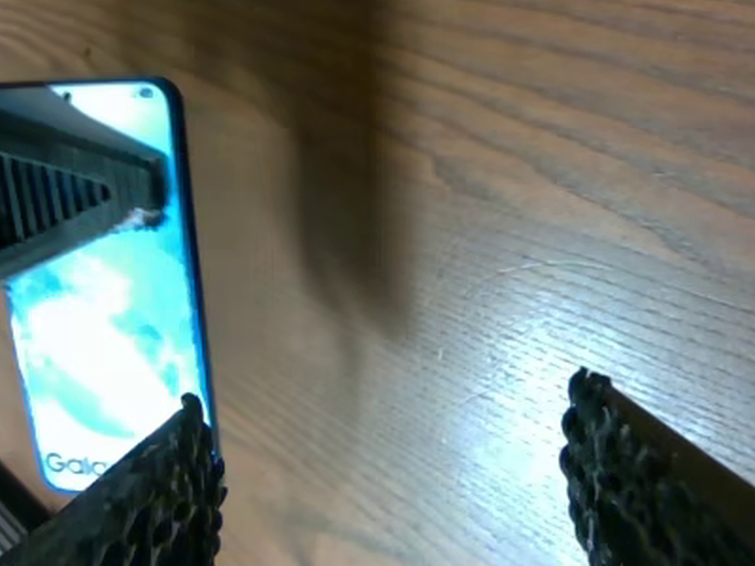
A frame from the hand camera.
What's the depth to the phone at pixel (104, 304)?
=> 21.6 centimetres
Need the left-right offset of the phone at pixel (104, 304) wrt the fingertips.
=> Left by 9.4 centimetres
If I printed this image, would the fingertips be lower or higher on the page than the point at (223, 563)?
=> Higher
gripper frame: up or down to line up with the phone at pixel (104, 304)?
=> Down
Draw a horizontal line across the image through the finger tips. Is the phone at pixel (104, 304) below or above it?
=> Above
